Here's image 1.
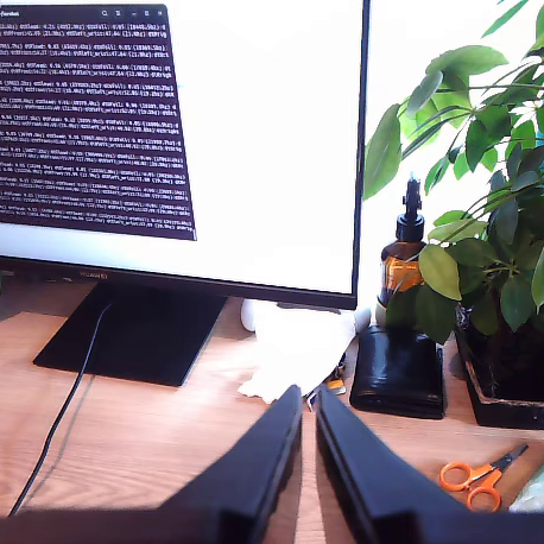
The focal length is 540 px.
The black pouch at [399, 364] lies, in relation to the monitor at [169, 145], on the right side of it in the image.
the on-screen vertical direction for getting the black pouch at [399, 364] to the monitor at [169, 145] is up
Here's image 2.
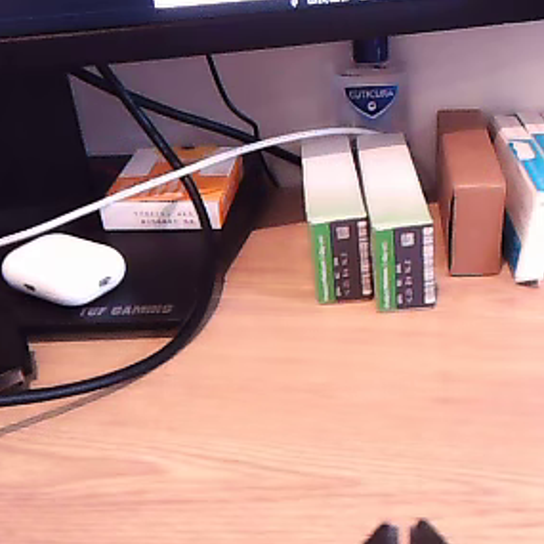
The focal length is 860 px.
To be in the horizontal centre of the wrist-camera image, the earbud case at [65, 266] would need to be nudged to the right.
